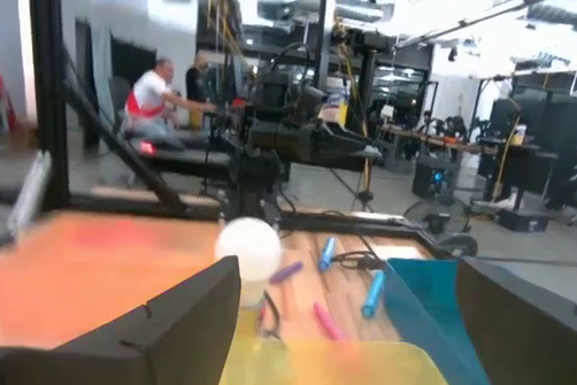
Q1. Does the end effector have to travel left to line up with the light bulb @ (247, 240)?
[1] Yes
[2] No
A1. [1] Yes

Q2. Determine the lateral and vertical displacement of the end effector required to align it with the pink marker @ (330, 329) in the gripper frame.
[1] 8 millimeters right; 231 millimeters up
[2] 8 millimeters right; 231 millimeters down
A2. [2] 8 millimeters right; 231 millimeters down

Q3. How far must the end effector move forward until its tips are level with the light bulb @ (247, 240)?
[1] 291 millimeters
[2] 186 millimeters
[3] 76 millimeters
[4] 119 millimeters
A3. [2] 186 millimeters

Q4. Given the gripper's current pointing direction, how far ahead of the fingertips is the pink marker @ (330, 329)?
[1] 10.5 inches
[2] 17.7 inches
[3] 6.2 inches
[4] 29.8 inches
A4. [1] 10.5 inches

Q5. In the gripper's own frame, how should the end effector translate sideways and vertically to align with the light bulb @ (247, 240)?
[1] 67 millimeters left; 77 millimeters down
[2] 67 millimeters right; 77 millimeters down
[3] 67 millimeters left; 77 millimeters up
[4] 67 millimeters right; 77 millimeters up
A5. [1] 67 millimeters left; 77 millimeters down

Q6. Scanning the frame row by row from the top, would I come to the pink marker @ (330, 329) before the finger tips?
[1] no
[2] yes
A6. [1] no

